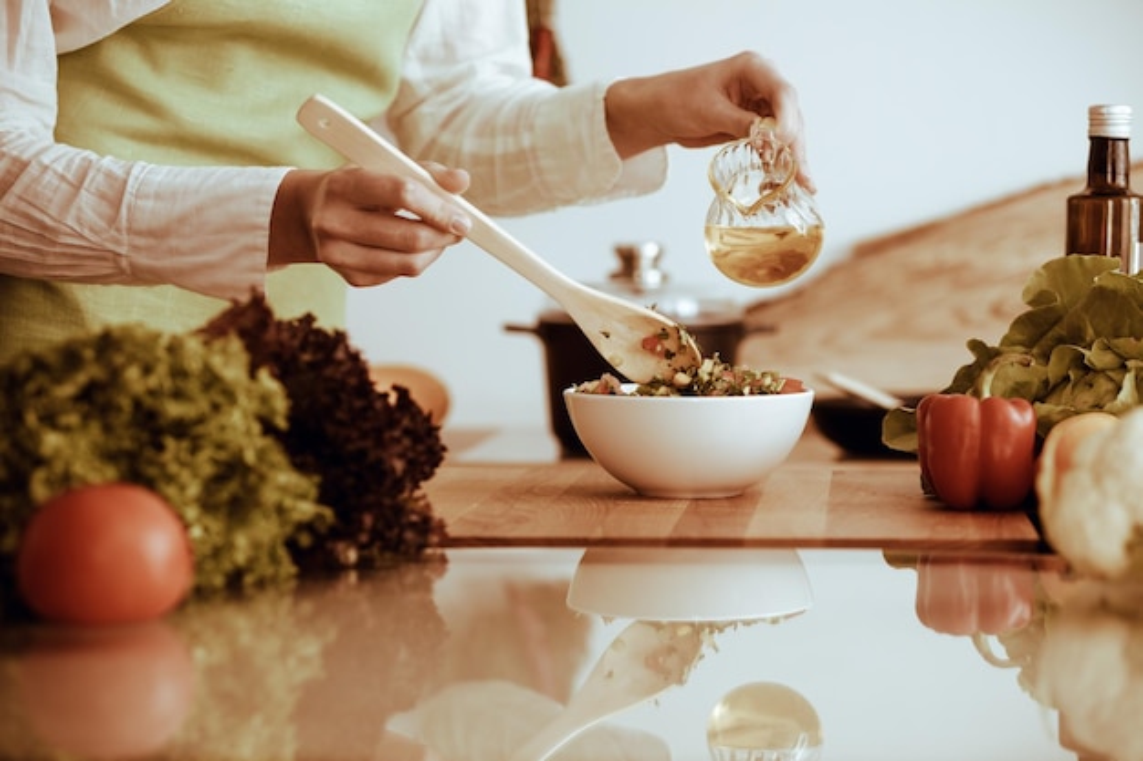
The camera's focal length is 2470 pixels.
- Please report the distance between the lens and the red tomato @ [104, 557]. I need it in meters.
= 1.17
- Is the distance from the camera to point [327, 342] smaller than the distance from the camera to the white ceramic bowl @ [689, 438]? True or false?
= true
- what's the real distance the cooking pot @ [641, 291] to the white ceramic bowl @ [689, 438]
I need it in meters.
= 0.71
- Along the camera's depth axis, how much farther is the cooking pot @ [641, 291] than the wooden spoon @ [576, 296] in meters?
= 0.66
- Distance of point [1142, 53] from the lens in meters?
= 2.85
